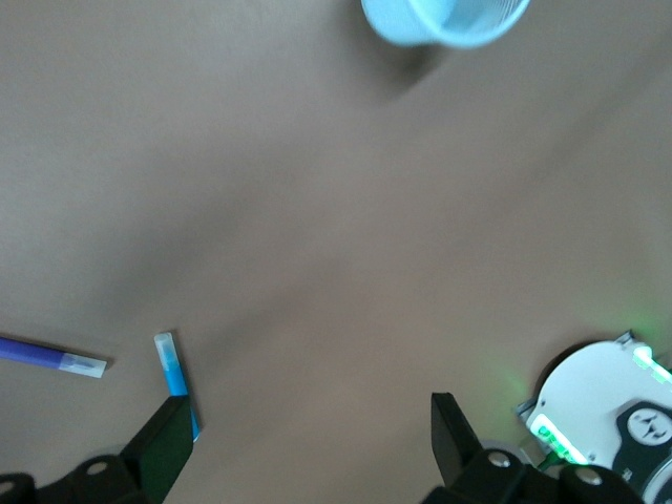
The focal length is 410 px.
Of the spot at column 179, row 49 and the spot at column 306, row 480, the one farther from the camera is the spot at column 306, row 480.
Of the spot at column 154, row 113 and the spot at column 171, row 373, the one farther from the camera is the spot at column 171, row 373.
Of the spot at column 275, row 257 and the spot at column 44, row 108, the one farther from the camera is the spot at column 275, row 257.
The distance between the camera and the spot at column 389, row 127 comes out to 35.0 cm.
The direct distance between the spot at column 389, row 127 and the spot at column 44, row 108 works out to 26.2 cm.
